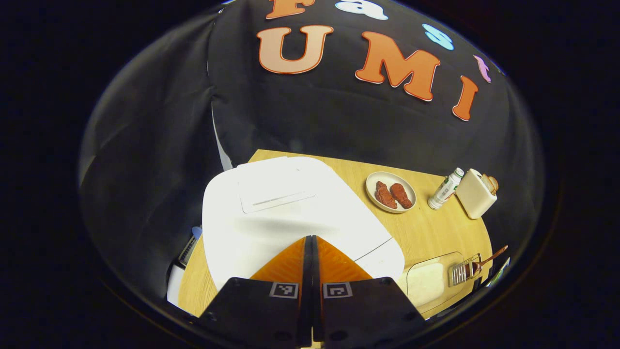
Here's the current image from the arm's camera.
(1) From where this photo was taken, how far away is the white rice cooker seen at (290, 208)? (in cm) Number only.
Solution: 18.2
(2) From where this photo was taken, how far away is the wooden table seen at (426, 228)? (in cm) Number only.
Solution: 35.6
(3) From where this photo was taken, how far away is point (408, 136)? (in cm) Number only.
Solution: 56.8
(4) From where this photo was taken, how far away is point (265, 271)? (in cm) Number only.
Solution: 8.4
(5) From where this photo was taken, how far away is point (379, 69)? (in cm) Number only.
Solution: 39.4
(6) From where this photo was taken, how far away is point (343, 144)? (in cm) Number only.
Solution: 67.1
